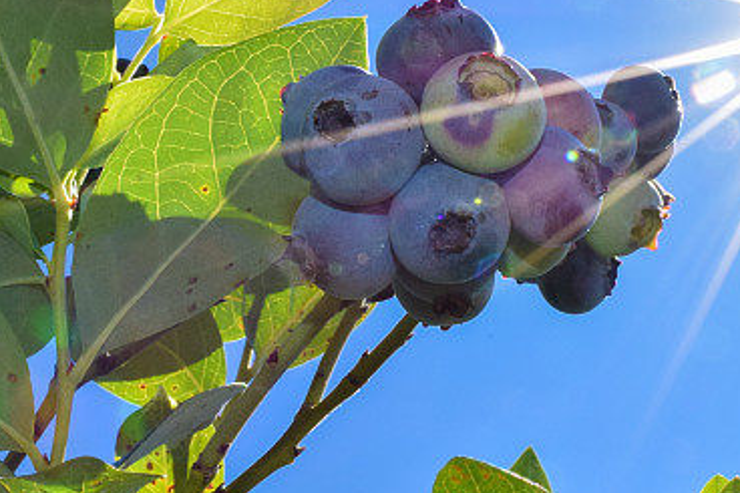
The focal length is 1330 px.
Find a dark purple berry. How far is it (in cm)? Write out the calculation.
Location: (431, 43)
Edges: (377, 69), (481, 19)
Size in pixels = √((481 − 377)² + (69 − 19)²) = 115 px
True size ≈ 1.3 cm
Distance = focal length × true size ÷ size in pixels = 1330 × 1.3 ÷ 115 = 15.0 cm
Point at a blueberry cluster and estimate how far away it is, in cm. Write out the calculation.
Location: (473, 170)
Edges: (288, 166), (658, 174)
Size in pixels = √((658 − 288)² + (174 − 166)²) = 370 px
True size ≈ 4.1 cm
Distance = focal length × true size ÷ size in pixels = 1330 × 4.1 ÷ 370 = 14.7 cm
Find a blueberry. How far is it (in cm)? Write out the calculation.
Location: (362, 141)
Edges: (338, 204), (385, 79)
Size in pixels = √((385 − 338)² + (204 − 79)²) = 134 px
True size ≈ 1.4 cm
Distance = focal length × true size ÷ size in pixels = 1330 × 1.4 ÷ 134 = 13.9 cm
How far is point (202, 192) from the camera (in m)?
0.150
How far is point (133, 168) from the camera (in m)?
0.149
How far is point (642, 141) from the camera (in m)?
0.169
